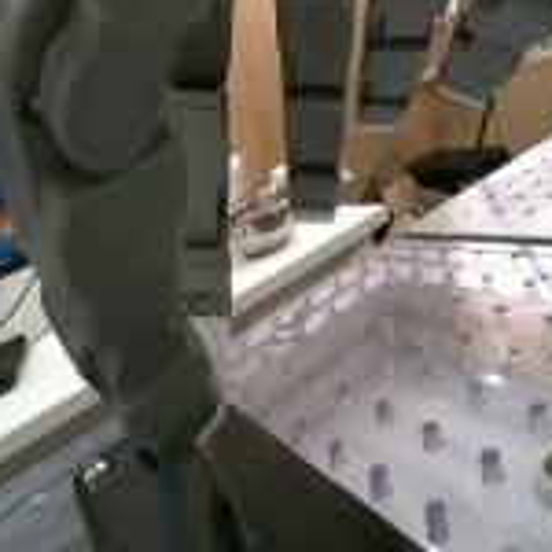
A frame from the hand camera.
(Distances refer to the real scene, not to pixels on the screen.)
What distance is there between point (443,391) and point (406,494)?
2.0 inches
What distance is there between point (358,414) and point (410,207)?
103.2 inches
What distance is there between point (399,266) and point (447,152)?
99.7 inches
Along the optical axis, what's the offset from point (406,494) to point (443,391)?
1.5 inches
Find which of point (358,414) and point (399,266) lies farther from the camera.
Point (399,266)
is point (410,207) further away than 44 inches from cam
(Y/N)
Y
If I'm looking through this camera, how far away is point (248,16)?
107.6 inches
